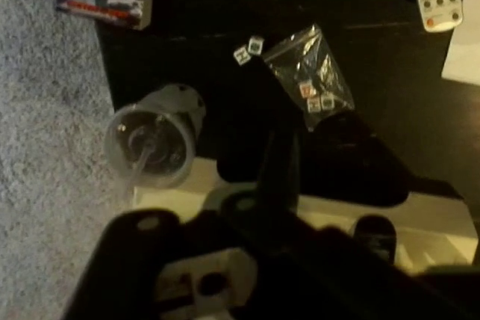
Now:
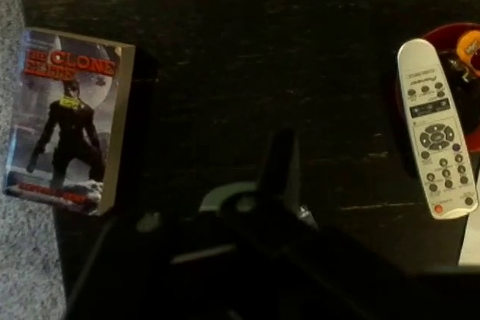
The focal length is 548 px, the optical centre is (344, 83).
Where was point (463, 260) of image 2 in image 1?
[445, 72]
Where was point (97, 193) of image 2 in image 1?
[138, 10]
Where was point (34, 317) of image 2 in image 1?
[60, 142]
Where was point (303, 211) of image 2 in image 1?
[314, 27]
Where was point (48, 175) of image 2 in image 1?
out of view
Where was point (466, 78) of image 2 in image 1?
out of view
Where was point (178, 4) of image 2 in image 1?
out of view
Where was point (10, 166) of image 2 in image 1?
out of view
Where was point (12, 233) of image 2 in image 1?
[31, 68]
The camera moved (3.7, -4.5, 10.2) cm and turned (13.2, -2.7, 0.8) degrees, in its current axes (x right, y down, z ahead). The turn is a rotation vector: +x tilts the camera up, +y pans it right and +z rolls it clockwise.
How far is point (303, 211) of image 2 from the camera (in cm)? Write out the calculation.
Match in image 1: (314, 27)
Lens distortion: small
Without the rotation = (314, 27) rotated by (-13.2, 2.7, -0.8) degrees = (340, 154)
Disparity in y = 154 - 211 = -57 px
Pixels from centre = 154 - 83 = 71 px
Depth = (focal length * move down - pixels from centre * move ahead) / disparity = (548 * (-4.5) - 71 * 10.2) / (-57) = (-2466 - 724.2) / (-57) = -3190.2 / (-57) = 56.0 cm
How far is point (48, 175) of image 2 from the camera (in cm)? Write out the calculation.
Match in image 1: out of view, so can't triangulate
Depth ≈ 55.7 cm
